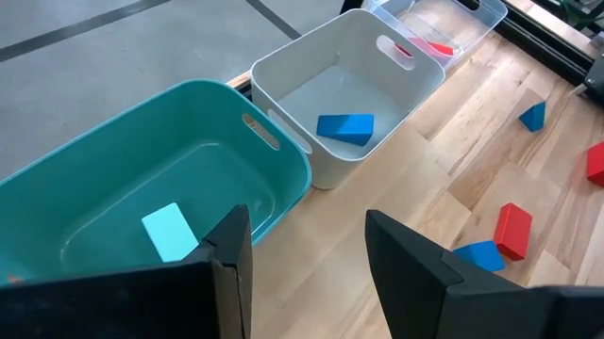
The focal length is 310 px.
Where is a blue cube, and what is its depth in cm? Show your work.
Location: (344, 127)
Edges: (317, 129), (373, 129)
Size in pixels = 373 - 317 = 56 px
Actual size ≈ 6.5 cm
Depth = focal length × actual size / size in pixels = 310 × 6.5 / 56 = 36.0 cm
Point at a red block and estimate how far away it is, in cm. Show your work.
Location: (512, 231)
Edges: (497, 228), (529, 235)
Size in pixels = √((529 - 497)² + (235 - 228)²) = 33 px
Actual size ≈ 3.6 cm
Depth = focal length × actual size / size in pixels = 310 × 3.6 / 33 = 33.8 cm
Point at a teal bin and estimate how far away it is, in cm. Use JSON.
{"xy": [192, 152], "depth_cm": 31.5}
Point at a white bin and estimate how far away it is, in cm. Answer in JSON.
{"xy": [338, 72], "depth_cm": 41.4}
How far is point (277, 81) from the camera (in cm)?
33.9
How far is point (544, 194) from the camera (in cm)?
39.6
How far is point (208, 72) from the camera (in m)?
1.49
